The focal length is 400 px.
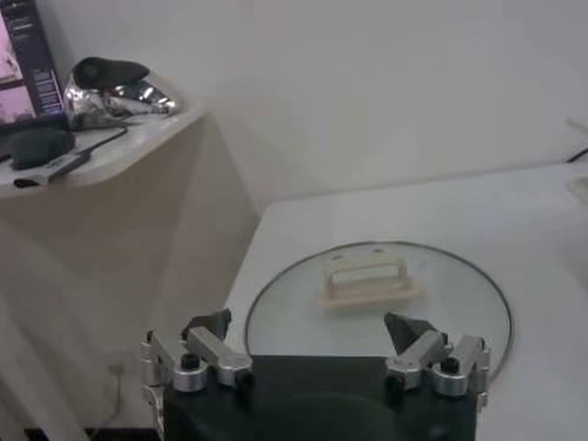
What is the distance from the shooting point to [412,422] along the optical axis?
13.1 centimetres

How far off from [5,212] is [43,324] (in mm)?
329

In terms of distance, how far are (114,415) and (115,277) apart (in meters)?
0.54

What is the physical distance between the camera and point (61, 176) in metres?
0.41

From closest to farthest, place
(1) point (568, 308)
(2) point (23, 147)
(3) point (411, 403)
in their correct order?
(3) point (411, 403) → (1) point (568, 308) → (2) point (23, 147)

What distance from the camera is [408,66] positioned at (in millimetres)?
638

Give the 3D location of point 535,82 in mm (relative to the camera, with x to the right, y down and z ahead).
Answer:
(387, -221, 625)

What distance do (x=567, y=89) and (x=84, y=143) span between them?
74.9 centimetres

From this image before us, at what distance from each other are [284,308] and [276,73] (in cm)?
40.4

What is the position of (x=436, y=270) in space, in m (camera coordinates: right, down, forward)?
(0.174, 0.061, 0.479)

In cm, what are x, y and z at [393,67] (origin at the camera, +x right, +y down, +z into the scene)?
(16.2, -24.9, 64.2)

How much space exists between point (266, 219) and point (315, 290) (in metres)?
0.24

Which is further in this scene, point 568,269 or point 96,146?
point 96,146

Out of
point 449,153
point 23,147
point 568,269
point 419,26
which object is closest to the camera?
point 568,269

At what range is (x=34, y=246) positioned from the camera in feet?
2.97

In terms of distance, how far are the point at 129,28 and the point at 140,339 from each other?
73.0 centimetres

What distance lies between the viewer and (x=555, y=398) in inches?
12.23

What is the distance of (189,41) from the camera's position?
65.9 centimetres

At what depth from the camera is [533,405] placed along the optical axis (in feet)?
1.01

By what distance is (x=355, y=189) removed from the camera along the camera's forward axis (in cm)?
74.3

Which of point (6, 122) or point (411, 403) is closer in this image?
point (411, 403)

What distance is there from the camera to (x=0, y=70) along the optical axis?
0.69 metres

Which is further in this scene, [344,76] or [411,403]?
[344,76]
